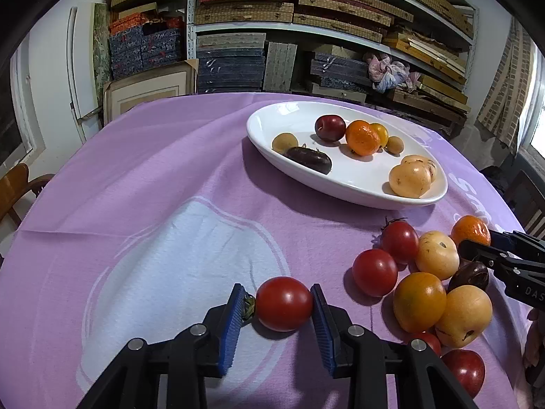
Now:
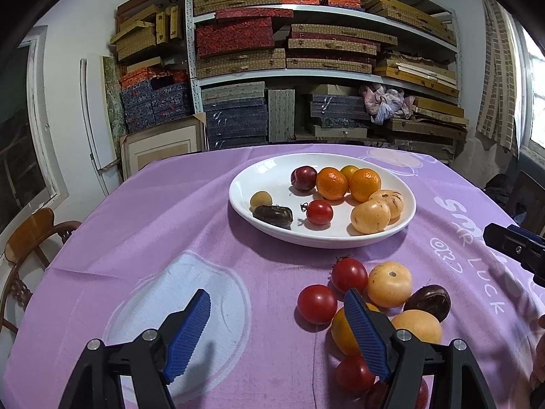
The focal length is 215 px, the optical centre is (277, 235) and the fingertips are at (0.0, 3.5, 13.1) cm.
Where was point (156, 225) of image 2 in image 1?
[149, 166]
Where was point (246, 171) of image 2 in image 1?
[265, 110]
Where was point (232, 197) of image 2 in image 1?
[253, 134]
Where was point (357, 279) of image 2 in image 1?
[412, 246]
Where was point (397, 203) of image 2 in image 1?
[433, 171]
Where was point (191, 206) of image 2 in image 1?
[193, 145]
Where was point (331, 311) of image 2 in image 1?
[393, 281]
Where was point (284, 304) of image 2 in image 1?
[330, 270]
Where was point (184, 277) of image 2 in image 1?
[194, 233]
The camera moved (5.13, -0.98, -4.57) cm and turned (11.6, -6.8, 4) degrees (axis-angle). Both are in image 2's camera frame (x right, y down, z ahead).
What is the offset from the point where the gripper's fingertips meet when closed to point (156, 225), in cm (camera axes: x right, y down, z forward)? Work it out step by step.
Same point in image 1: (149, 166)
Lens distortion: too large to triangulate
Estimated depth ≈ 27.5 cm
Right of the camera ≈ -17.5 cm
Down from the camera ≈ -1.4 cm
From the fingertips = (right, down, depth) − fingertips = (-17.5, -1.4, 27.5) − (0.0, 3.5, 13.1) = (-17.5, -4.9, 14.4) cm
Between the fingers? no
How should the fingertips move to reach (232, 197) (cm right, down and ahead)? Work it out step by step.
Same point in image 1: (253, 134)
Lens distortion: small
Without the rotation = (253, 134) rotated by (-11.6, 6.8, -4) degrees = (274, 185)
Shift in x = 274 − 232 = 42 px
Pixels from centre = 274 − 277 = -3 px
Depth = (focal length × move right − pixels from centre × move ahead) ÷ shift = (215 × 5.13 − (-3) × (-4.57)) ÷ 42 = (1102.95 − 13.71) ÷ 42 = 1089.24 ÷ 42 = 25.9 cm
Right of the camera ≈ -5.7 cm
Down from the camera ≈ -4.7 cm
From the fingertips = (right, down, depth) − fingertips = (-5.7, -4.7, 25.9) − (0.0, 3.5, 13.1) = (-5.7, -8.2, 12.8) cm
Between the fingers? no
